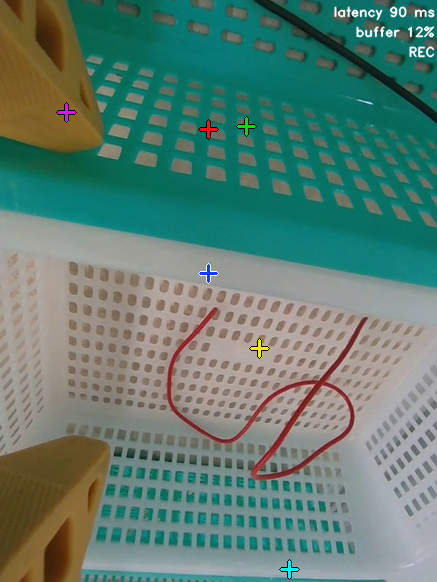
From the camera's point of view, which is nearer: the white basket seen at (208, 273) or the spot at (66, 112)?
The spot at (66, 112).
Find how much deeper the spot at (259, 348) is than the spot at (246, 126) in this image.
Around 0.122 m.
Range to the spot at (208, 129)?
Around 0.137 m.
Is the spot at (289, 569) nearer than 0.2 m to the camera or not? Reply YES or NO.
NO.
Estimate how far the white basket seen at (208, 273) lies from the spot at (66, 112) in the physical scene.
Around 0.055 m.
